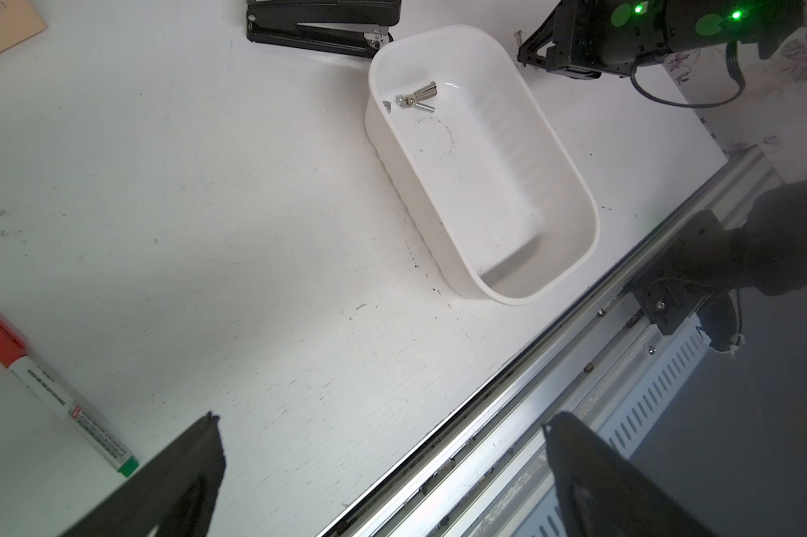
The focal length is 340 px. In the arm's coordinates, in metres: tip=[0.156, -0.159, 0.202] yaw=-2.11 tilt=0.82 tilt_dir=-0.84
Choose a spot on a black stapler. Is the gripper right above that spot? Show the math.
Black stapler: at (286, 9)
Going straight down, the gripper lands at: (317, 378)
Error right in the picture ≈ -0.051 m
Error up in the picture ≈ 0.306 m
Picture right, in the arm's axes = (cos(yaw), sin(yaw)) = (cos(-2.11), sin(-2.11)) = (-0.513, -0.858)
Picture up, in the arm's axes = (-sin(yaw), cos(yaw)) = (0.858, -0.513)
Move = error right × picture right + error up × picture up = -0.051 × (-0.513, -0.858) + 0.306 × (0.858, -0.513) = (0.289, -0.113) m
Target = tip + move = (0.156, -0.159) + (0.289, -0.113) = (0.445, -0.272) m
Length of the move = √(0.289² + (-0.113)²) = 0.310 m
Lined up (within 0.02 m)? 0.310 ≥ 0.02, so no
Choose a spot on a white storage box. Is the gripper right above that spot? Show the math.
White storage box: at (495, 196)
Going straight down, the gripper lands at: (317, 378)
Error right in the picture ≈ 0.182 m
Error up in the picture ≈ 0.171 m
Picture right, in the arm's axes = (cos(yaw), sin(yaw)) = (cos(-2.11), sin(-2.11)) = (-0.513, -0.858)
Picture up, in the arm's axes = (-sin(yaw), cos(yaw)) = (0.858, -0.513)
Move = error right × picture right + error up × picture up = 0.182 × (-0.513, -0.858) + 0.171 × (0.858, -0.513) = (0.053, -0.244) m
Target = tip + move = (0.156, -0.159) + (0.053, -0.244) = (0.209, -0.403) m
Length of the move = √(0.053² + (-0.244)²) = 0.250 m
Lined up (within 0.02 m)? 0.250 ≥ 0.02, so no
